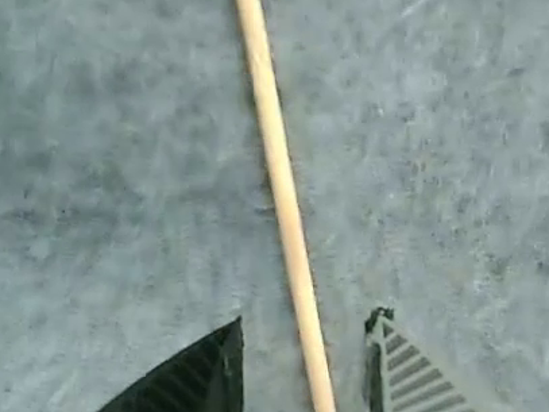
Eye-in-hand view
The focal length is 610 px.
the surface at x=196, y=178 depth from viewpoint - 6.3 inches.
depth order the surface at x=217, y=357 vs the surface at x=176, y=231 - farther - The surface at x=176, y=231.
distance from camera to the surface at x=38, y=50 - 6.3 inches.
